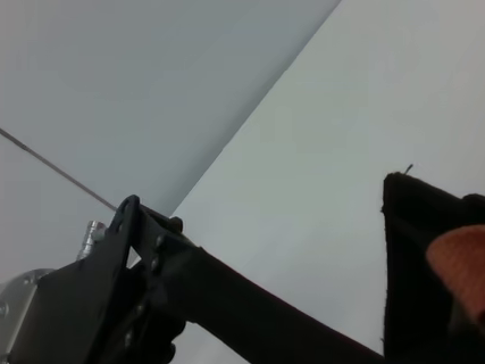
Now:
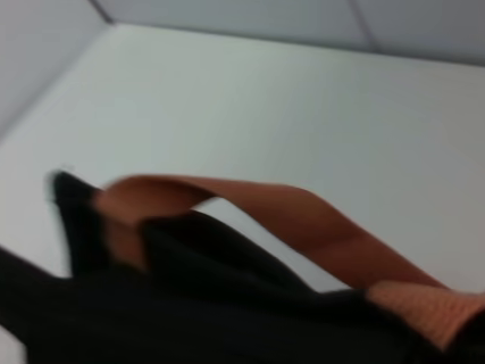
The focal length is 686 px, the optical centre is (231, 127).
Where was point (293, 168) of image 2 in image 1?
out of view
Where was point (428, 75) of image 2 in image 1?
out of view
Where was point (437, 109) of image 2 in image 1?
out of view
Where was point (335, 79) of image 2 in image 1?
out of view
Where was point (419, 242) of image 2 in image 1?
out of view
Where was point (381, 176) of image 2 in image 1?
out of view
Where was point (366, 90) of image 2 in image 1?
out of view
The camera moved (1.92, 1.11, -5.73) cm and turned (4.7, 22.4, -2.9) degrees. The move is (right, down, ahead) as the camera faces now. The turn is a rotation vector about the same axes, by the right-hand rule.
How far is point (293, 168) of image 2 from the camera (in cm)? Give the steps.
Same point in image 1: out of view, so can't triangulate
Depth by eye ≈ 51.7 cm
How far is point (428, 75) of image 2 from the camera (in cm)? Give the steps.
Same point in image 1: out of view, so can't triangulate
Depth by eye ≈ 51.8 cm
